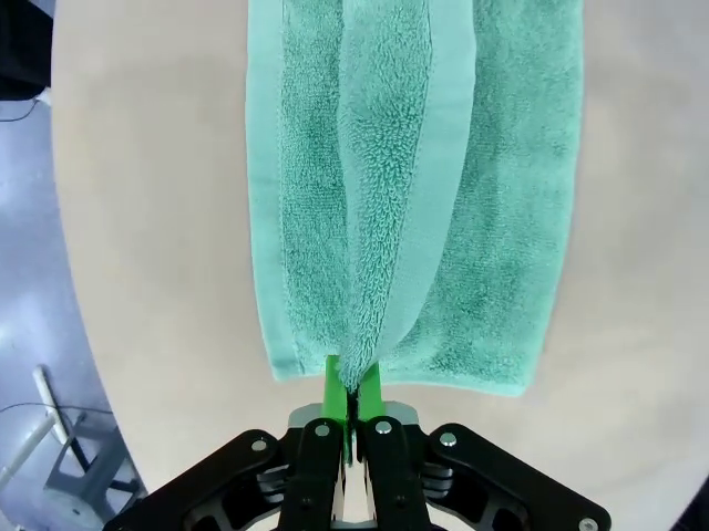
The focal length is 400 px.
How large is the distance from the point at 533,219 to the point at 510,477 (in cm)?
14.2

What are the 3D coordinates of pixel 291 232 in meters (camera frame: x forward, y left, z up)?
(0.196, 0.030, 0.020)

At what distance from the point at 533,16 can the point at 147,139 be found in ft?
0.672

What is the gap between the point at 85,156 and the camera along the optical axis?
7.35 inches

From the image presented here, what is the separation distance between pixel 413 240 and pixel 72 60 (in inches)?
8.46

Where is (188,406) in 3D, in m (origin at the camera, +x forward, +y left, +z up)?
(0.242, 0.109, -0.088)

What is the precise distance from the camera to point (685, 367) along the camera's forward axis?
9.09 inches

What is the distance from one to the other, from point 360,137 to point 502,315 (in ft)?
0.414

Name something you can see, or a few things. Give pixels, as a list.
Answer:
- green towel (465, 188)

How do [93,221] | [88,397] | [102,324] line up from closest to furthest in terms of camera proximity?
[93,221] < [102,324] < [88,397]

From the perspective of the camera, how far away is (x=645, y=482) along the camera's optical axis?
0.918ft

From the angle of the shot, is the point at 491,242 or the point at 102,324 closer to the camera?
the point at 491,242

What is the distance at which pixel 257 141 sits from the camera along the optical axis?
0.182m

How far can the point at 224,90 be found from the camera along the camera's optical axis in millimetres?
176

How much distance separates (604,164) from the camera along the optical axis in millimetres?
184

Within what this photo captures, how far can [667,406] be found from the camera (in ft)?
0.801

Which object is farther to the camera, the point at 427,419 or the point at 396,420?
the point at 427,419

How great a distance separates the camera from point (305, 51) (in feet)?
0.542
